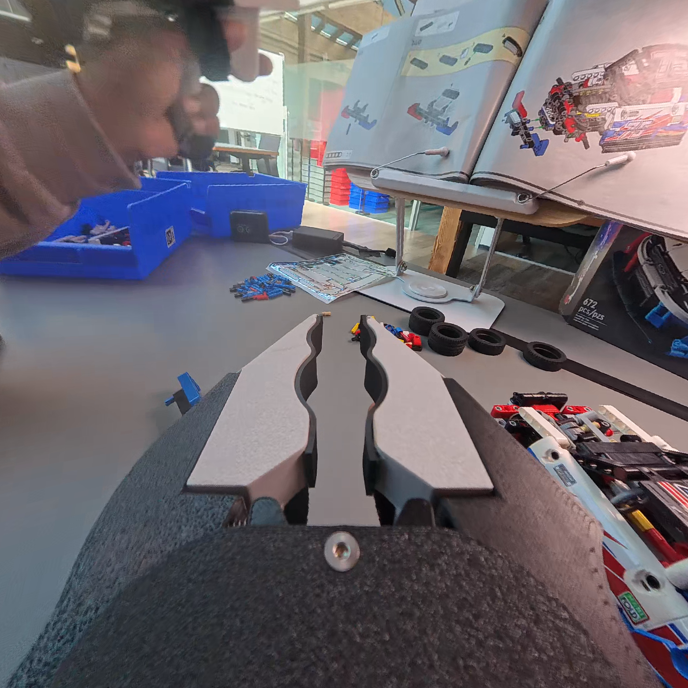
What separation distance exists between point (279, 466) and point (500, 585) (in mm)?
45

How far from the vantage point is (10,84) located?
0.682 ft

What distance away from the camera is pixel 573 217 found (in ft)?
1.012

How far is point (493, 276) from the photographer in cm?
282.8

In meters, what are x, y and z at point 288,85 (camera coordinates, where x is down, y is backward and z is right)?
(-4.128, -4.747, -0.886)

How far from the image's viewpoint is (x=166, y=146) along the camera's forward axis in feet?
0.855

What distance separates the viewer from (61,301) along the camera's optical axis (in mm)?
363

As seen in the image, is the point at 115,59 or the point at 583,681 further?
the point at 115,59

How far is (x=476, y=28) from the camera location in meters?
0.336

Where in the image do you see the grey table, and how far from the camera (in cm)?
[106,336], 31.3 cm

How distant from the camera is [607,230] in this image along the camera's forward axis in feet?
1.346

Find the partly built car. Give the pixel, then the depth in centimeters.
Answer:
(600,469), 16.2 centimeters

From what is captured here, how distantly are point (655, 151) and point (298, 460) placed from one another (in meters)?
0.425

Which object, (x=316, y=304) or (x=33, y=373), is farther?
(x=316, y=304)

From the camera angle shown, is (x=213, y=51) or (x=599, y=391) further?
(x=599, y=391)

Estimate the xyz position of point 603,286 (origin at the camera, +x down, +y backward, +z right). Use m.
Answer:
(-0.078, -0.403, 0.355)

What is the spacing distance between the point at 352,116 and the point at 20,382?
50.0 centimetres

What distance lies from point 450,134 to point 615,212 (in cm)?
19.7

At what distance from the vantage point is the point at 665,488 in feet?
0.460

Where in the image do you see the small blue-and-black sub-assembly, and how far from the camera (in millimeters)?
(184, 391), 224 millimeters
